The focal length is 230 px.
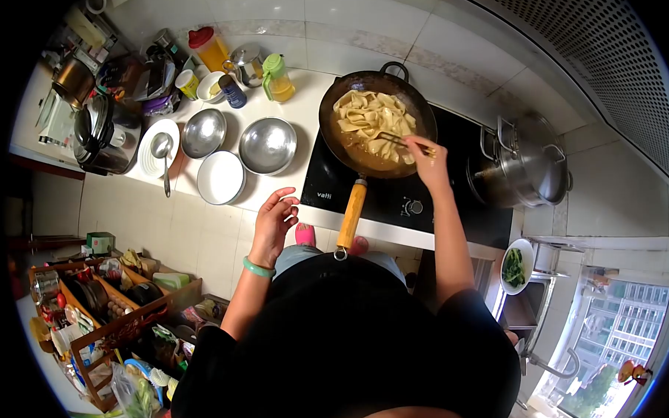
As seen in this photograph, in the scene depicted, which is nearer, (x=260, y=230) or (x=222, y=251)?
(x=260, y=230)

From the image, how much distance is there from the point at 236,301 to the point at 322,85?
688 millimetres

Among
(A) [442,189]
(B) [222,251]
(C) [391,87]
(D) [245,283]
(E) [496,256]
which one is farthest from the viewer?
(B) [222,251]

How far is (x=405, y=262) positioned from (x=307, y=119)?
1154 millimetres

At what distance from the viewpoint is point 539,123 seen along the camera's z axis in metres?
0.394

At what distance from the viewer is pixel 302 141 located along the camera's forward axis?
0.689 metres

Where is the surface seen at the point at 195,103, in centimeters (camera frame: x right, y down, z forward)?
(-51.3, -38.1, 64.9)

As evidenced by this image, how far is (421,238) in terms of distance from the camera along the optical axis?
0.657m

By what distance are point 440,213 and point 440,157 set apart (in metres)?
0.112

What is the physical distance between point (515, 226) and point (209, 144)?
1.156m

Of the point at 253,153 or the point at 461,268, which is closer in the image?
the point at 461,268

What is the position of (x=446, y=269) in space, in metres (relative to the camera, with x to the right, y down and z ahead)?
(0.223, 0.122, 0.406)

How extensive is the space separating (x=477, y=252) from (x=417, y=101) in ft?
1.955

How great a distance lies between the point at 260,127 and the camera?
602 mm

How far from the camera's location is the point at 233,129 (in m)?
0.648

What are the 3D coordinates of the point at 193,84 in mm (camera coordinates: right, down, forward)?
(-493, -424, 580)

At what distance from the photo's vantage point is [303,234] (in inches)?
55.11

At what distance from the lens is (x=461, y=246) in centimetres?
40.0

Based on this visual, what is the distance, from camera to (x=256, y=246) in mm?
382

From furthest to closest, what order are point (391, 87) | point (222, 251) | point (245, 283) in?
point (222, 251)
point (391, 87)
point (245, 283)

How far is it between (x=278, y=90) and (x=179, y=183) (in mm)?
456

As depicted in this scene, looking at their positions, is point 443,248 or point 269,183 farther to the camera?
point 269,183

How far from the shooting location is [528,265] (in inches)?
24.32
